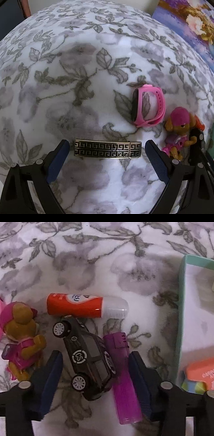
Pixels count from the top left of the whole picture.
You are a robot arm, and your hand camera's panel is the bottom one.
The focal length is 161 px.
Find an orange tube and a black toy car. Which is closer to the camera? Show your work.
Orange tube: at (80, 305), depth ≈ 14.1 cm
Black toy car: at (88, 358), depth ≈ 11.1 cm
Compare the depths: 11.1 < 14.1
Closer to the camera: black toy car
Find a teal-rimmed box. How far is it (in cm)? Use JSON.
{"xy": [181, 310], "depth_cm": 12.2}
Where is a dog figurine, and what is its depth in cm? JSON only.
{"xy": [23, 334], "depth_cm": 13.4}
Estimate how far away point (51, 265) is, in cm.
19.3
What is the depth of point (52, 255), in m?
0.200
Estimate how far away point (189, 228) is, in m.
0.187
